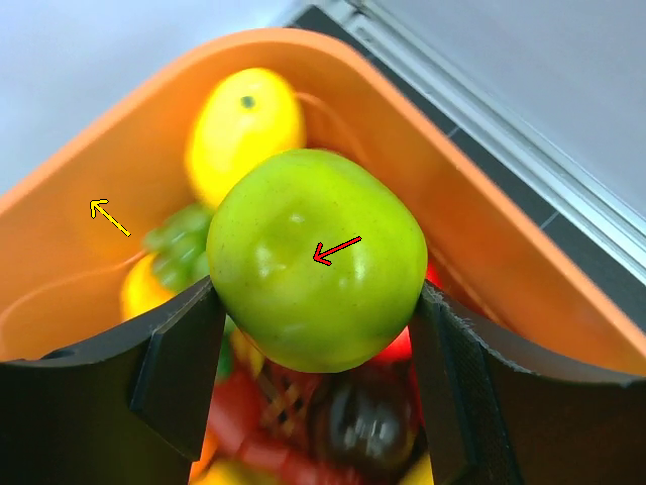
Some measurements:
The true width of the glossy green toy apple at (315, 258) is 6.8 cm.
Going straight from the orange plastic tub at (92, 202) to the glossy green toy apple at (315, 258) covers 17.2 cm.
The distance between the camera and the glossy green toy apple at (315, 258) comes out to 10.8 cm.
